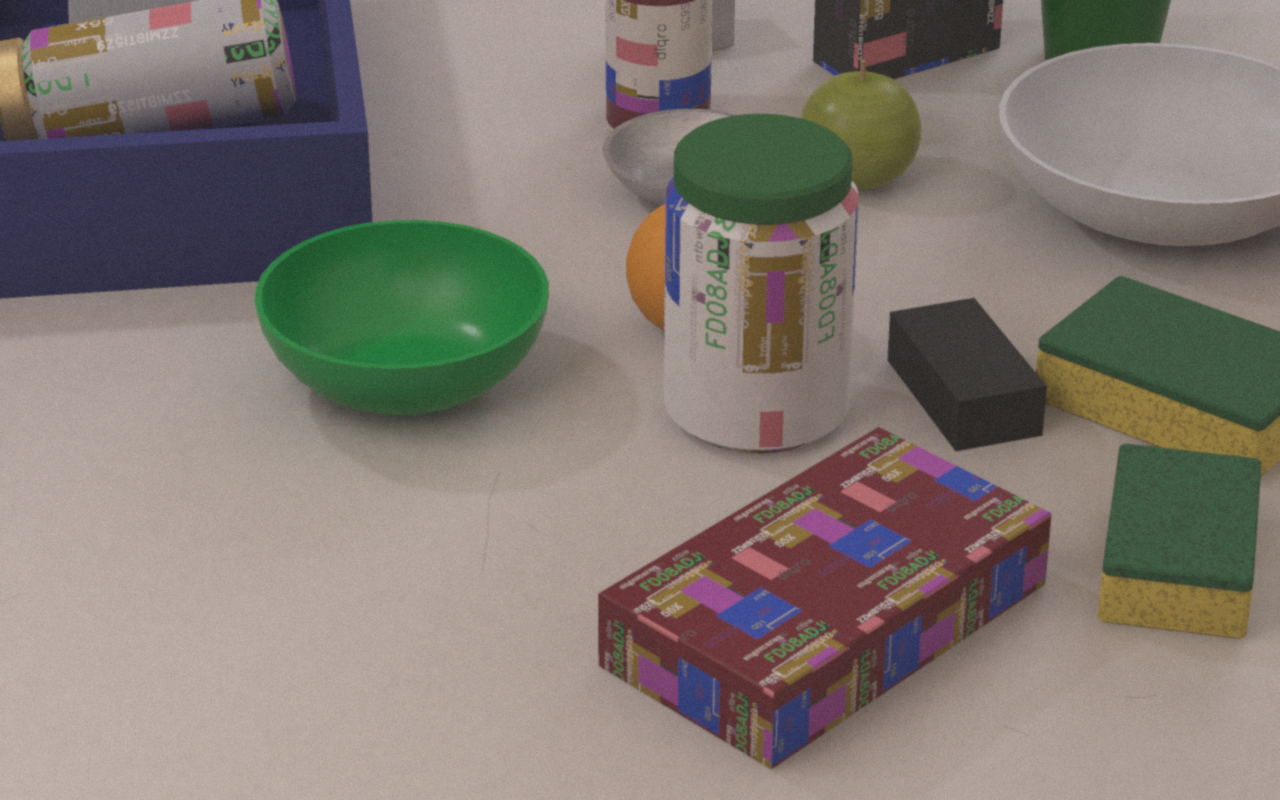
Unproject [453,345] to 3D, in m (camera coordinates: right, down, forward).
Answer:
(-0.084, -0.024, 1.392)

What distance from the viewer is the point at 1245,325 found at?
1354 millimetres

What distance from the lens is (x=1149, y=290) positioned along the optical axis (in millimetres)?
1380

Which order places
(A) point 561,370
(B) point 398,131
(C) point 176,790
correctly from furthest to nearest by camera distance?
(B) point 398,131 > (A) point 561,370 > (C) point 176,790

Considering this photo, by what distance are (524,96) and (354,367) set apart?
1.139ft

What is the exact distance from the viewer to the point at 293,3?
168.9 centimetres

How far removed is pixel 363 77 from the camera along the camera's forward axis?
5.344 ft

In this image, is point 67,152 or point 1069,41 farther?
point 1069,41

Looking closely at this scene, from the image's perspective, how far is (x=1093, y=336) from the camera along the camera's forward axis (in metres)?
1.35

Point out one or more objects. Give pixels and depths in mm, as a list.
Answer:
- box (822, 594): 1178 mm

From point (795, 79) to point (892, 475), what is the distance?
43.1 centimetres

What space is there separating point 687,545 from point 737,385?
0.12 metres

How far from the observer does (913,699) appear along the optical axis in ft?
3.88

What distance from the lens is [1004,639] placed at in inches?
47.80

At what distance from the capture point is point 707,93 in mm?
1573

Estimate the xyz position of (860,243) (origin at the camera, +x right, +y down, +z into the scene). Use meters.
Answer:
(0.105, -0.075, 1.480)

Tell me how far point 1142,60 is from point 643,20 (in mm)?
253

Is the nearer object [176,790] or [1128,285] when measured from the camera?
[176,790]
